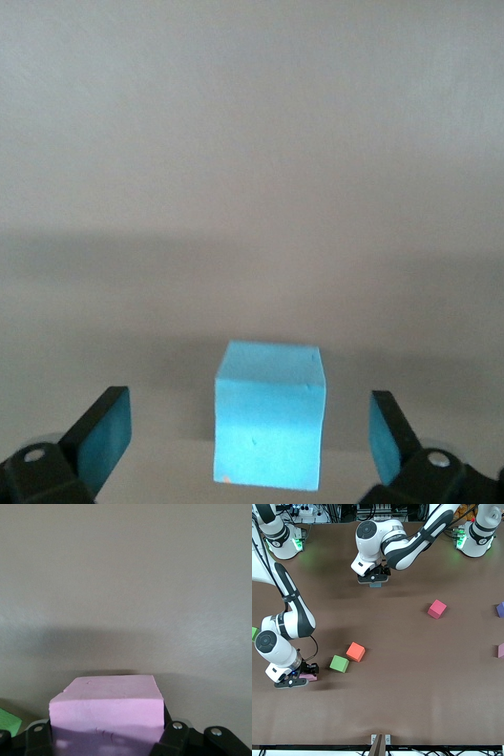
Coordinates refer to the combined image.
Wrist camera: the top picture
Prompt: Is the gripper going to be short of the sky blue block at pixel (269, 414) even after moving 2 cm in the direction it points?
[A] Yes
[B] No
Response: A

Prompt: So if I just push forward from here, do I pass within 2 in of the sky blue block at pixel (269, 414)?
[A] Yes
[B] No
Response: A

